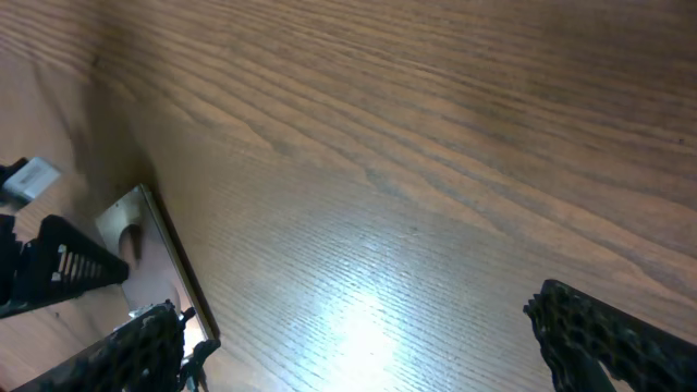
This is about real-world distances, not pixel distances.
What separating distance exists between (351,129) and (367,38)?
0.07 meters

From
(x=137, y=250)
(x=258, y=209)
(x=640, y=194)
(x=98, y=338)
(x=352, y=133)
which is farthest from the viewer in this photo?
(x=98, y=338)

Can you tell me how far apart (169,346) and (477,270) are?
7.78 inches

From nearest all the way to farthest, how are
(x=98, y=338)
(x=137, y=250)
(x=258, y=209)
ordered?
(x=258, y=209)
(x=137, y=250)
(x=98, y=338)

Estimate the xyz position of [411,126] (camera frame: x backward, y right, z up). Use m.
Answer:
(-0.248, 0.046, 0.047)

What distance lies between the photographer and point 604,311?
2.90 inches

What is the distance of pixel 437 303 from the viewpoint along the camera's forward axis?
0.24 meters

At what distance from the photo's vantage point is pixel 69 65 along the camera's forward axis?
366 millimetres

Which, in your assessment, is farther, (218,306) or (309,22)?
(218,306)

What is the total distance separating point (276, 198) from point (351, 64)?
0.389 feet

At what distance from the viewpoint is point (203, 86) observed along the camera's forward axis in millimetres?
308

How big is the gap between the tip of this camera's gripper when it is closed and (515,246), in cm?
17.1

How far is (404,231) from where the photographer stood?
251mm

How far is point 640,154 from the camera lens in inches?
8.00

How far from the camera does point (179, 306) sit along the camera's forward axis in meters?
0.32

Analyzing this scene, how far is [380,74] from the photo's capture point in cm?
25.4

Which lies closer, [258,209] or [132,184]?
[258,209]

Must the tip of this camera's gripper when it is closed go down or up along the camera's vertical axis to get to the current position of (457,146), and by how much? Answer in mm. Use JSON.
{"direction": "up", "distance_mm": 67}

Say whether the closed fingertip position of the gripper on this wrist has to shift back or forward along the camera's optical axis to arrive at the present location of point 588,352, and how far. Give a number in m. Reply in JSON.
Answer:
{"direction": "back", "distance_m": 0.022}

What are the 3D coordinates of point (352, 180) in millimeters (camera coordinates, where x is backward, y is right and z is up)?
(-263, 5, 10)

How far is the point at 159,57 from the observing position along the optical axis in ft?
1.06

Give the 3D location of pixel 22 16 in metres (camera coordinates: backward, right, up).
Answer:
(-0.389, -0.358, 0.196)

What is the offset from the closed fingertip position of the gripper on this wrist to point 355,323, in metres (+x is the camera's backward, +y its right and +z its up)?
(-0.169, 0.008, -0.062)

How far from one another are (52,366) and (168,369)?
43.1 cm

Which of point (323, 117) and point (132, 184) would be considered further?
point (132, 184)

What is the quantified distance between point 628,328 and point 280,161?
0.25m

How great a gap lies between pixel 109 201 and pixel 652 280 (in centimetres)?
44.1
